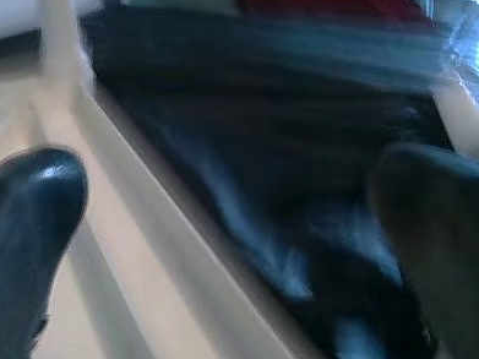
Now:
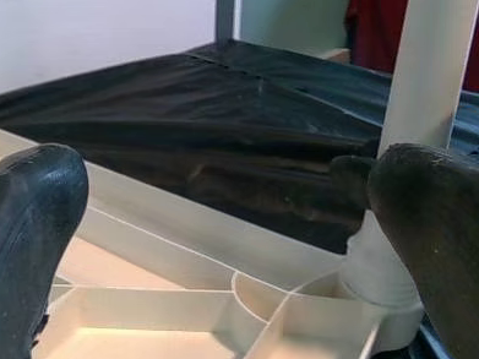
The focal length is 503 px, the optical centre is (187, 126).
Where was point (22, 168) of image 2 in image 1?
on the gripper
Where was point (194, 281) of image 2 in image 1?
hidden
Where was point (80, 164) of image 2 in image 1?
on the gripper
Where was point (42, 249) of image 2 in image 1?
on the gripper
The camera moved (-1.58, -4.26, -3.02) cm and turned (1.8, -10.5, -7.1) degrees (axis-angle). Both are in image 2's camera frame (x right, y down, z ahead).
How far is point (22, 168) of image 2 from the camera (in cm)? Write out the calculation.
In image 1: it moves with the camera, so can't triangulate
Estimated depth ≈ 8.1 cm
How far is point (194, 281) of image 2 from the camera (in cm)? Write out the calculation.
In image 1: hidden, so can't triangulate
Estimated depth ≈ 29.5 cm
